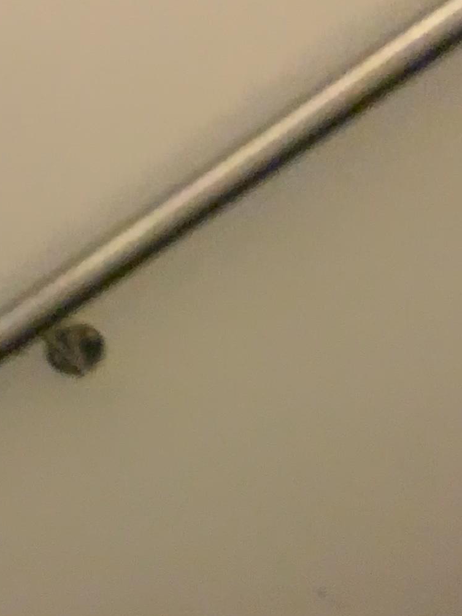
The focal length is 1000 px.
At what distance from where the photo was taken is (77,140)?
92 centimetres

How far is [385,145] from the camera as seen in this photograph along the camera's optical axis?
3.31 feet

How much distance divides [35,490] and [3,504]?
0.04 meters

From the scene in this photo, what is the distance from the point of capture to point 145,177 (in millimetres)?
955

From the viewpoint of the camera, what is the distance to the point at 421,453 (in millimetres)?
1213

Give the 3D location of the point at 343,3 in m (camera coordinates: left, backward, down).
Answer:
(-0.10, -0.94, -0.28)

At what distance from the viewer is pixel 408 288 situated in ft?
3.58

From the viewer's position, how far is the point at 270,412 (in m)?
1.12

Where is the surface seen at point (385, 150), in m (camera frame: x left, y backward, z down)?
(-0.15, -1.01, -0.16)

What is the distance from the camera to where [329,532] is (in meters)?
1.23

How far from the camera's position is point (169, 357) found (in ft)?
3.44

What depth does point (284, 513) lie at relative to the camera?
3.92 ft

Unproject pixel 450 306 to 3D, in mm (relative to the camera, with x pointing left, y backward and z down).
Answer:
(-241, -1118, -1)

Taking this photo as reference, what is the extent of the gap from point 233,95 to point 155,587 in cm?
60
